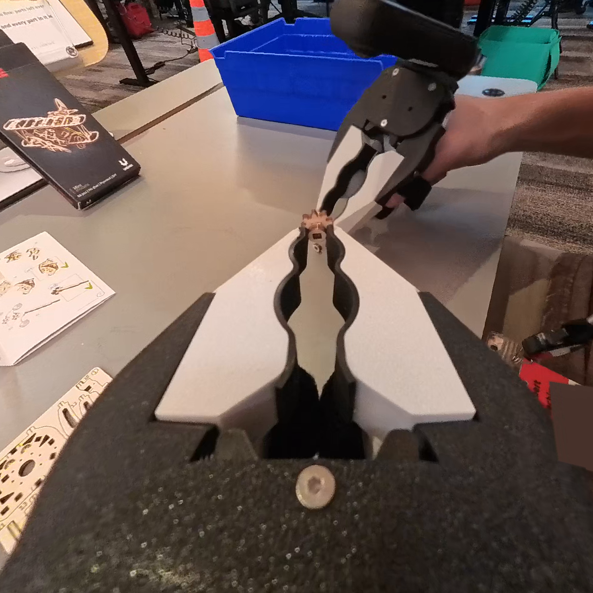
[request] In three-dimensional space, how far apart are the black model kit box at <51, 126> and point <363, 166> in inches? Just the number.
[reply] 15.0
[request] Length of the straight line joining the small wooden gear at <316, 219> and the grey table at <195, 172> in inches? Just the number.
[reply] 14.2
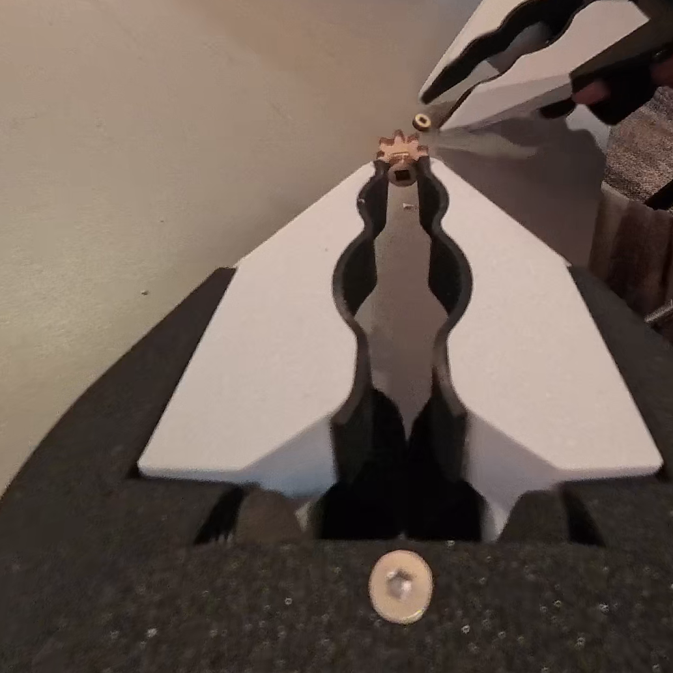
[request] In three-dimensional space, how far apart are the small wooden gear at <400, 150> and the grey table at <55, 36> in inches? Just the number.
[reply] 6.6
[request] Length of the straight line joining point <63, 593> and point <159, 66> in inches? Just the number.
[reply] 8.5
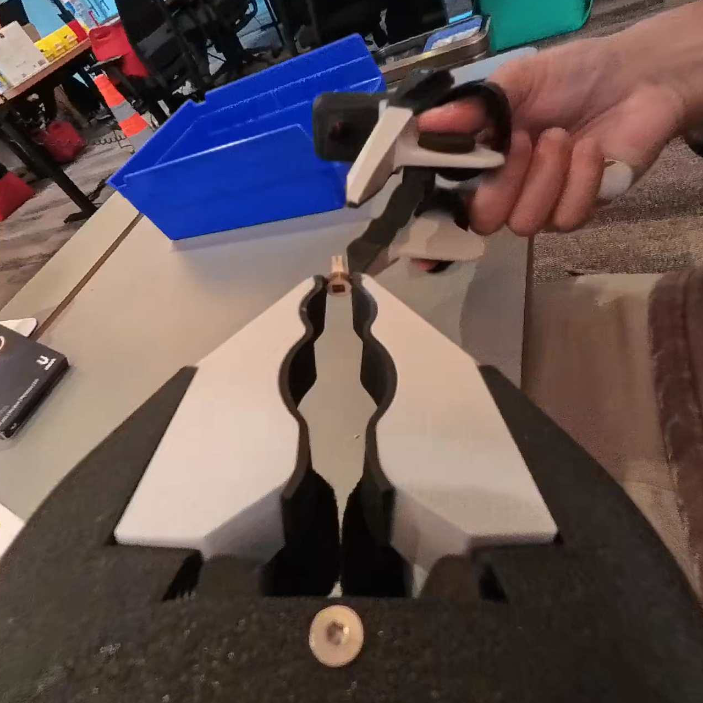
[request] In three-dimensional space, how far apart are point <580, 555> and the silver countersunk screw at <335, 637> in inches? Just the number.
[reply] 1.4
[request] Length of the straight line joining point <521, 317> and point <612, 333> in inches? Just the number.
[reply] 2.7
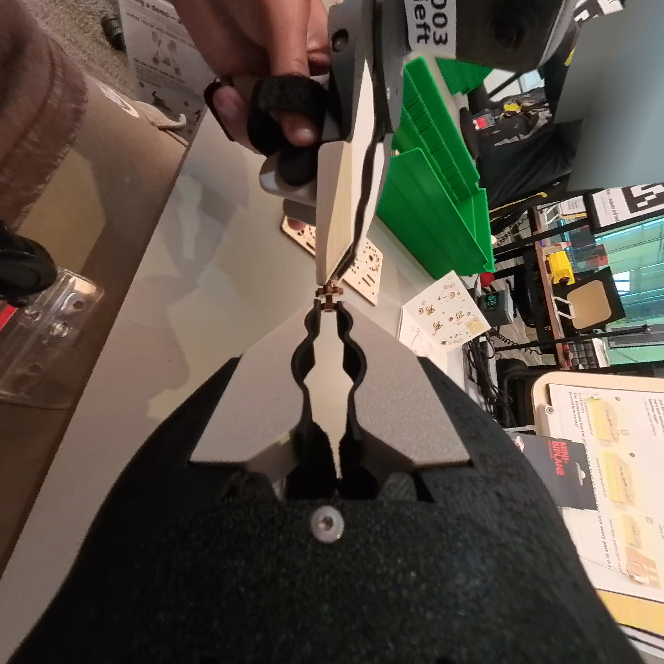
[request] In three-dimensional space, how far apart are the parts sheet at <366, 273> and the green bin at <431, 201> in inches? Just the number.
[reply] 5.3
[request] Length of the straight line joining point <409, 409> and point <106, 485> in inches? Just the number.
[reply] 6.9
